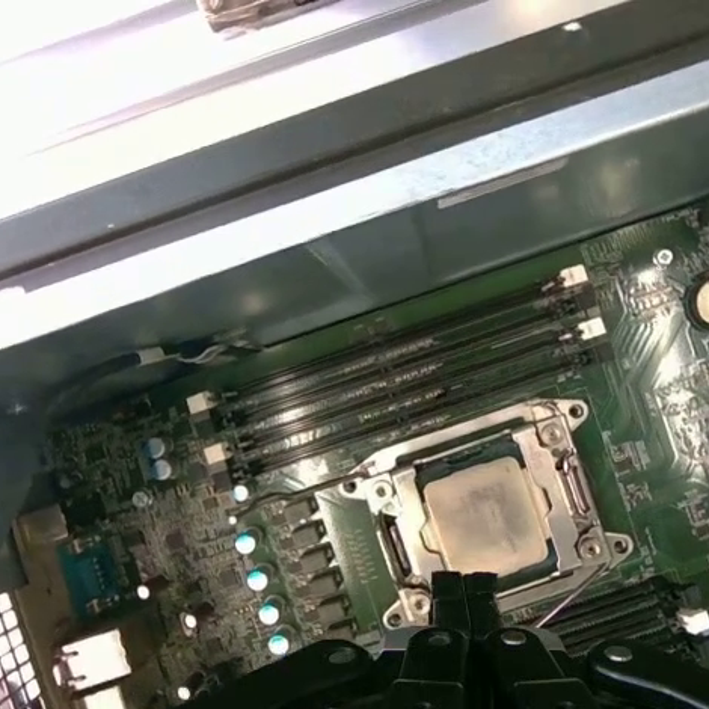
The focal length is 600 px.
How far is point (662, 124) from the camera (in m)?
0.090
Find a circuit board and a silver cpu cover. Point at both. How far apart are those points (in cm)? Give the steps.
Circuit board: pixel (708, 444), depth ~ 23.4 cm
Silver cpu cover: pixel (483, 494), depth ~ 22.8 cm
Gap in the image plane ~ 9.1 cm
Depth gap = 23.4 - 22.8 = 0.6 cm
Total distance = sqrt(gap in the image plane**2 + depth gap**2) = sqrt(9.1**2 + 0.6**2) = 9.1 cm
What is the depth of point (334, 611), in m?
0.232
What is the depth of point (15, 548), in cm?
21.1
